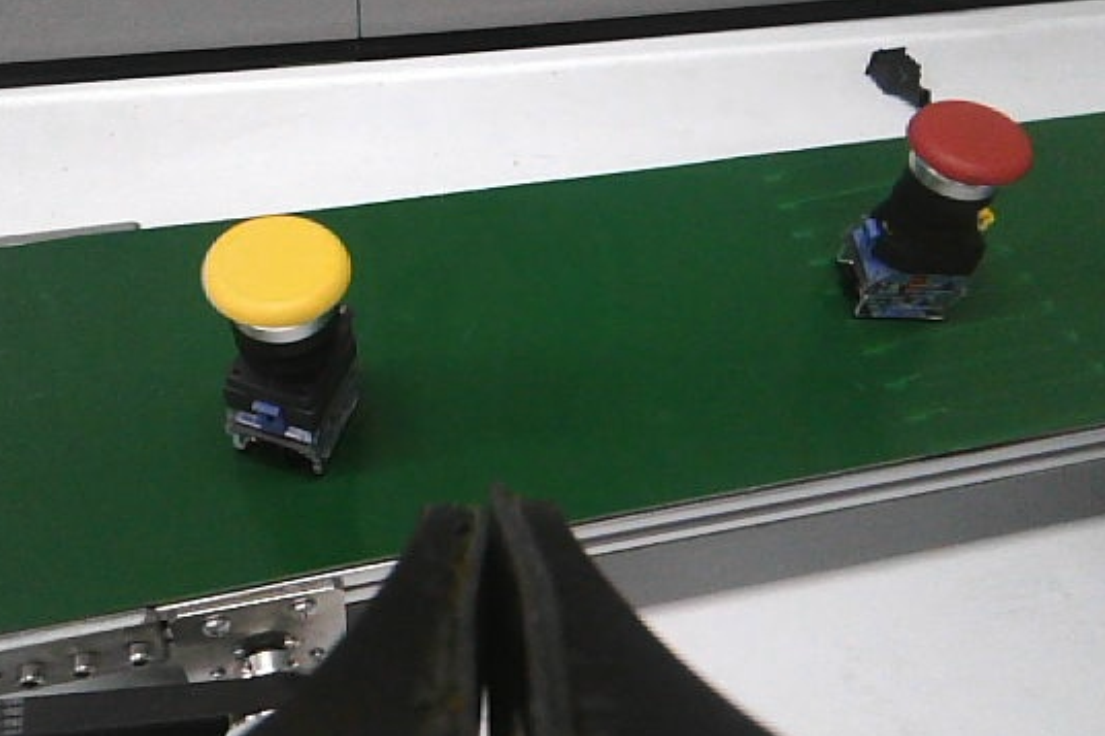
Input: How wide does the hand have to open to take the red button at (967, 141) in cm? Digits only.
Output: 3.4
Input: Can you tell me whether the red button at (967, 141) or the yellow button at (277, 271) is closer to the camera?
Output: yellow button
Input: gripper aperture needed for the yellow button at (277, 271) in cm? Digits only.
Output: 3.7
